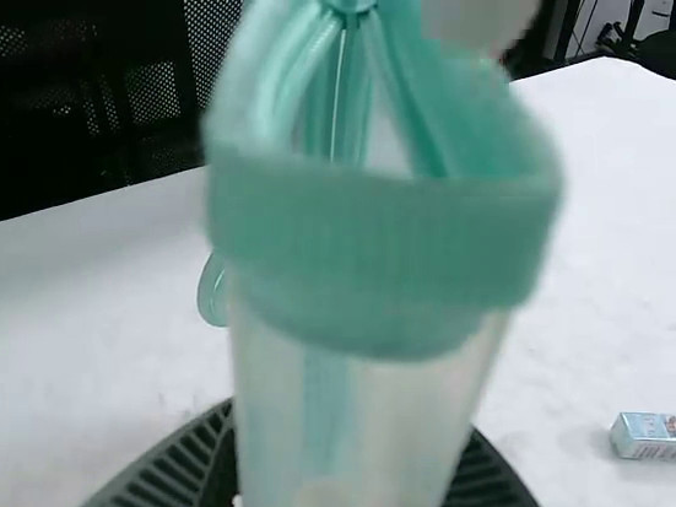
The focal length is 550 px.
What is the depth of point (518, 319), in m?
0.32
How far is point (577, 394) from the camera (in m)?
0.28
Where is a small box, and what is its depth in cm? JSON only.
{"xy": [642, 435], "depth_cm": 25.5}
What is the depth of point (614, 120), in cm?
50.5
